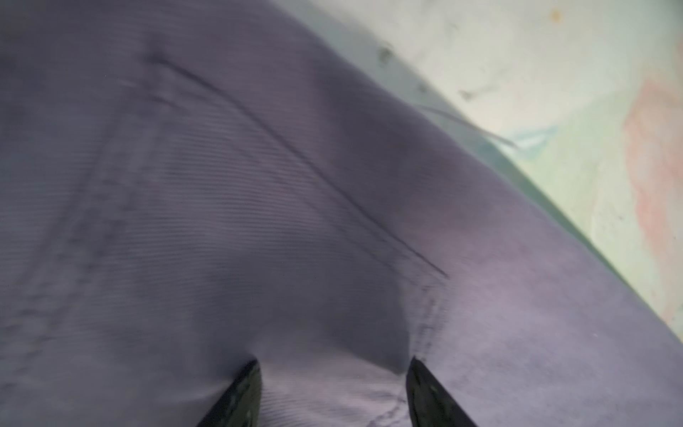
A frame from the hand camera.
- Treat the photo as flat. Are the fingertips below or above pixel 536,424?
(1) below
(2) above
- (2) above
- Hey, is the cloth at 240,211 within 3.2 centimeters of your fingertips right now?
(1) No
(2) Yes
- (1) No
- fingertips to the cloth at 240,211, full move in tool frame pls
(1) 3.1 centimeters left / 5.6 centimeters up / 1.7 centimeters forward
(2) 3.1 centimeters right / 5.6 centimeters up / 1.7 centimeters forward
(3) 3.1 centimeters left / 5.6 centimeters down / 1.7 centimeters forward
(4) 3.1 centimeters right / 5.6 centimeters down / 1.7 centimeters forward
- (1) 3.1 centimeters left / 5.6 centimeters up / 1.7 centimeters forward
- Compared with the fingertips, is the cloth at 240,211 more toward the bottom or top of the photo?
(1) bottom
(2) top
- (2) top
